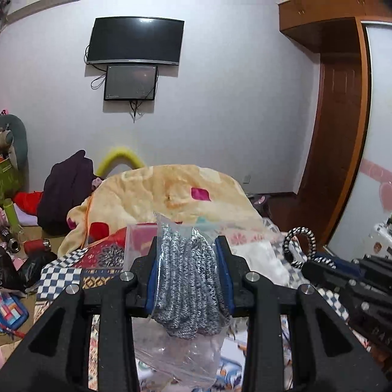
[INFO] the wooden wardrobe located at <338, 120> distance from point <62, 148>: 2.80m
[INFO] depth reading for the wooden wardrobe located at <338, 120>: 1.51m
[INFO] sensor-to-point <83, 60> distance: 0.97m
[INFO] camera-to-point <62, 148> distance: 1.23m
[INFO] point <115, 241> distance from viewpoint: 0.44m
